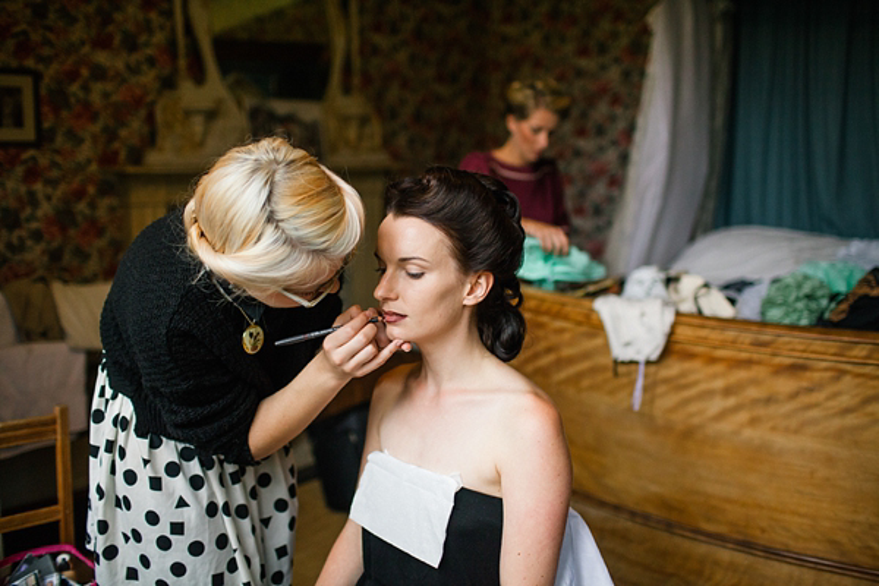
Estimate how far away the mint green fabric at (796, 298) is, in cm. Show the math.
Edges: (762, 301), (830, 301)
True size ≈ 24.2 cm
Apparent size = 830 − 762 = 68 px
Focal length ≈ 720 px
Distance from the camera = focal length × true size / apparent size = 720 × 24.2 / 68 = 256.2 cm
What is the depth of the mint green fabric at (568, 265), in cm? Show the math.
Edges: (523, 257), (606, 276)
True size ≈ 33.5 cm
Apparent size = √((606 − 523)² + (276 − 257)²) = 85 px
Distance from the camera = focal length × true size / apparent size = 720 × 33.5 / 85 = 283.8 cm
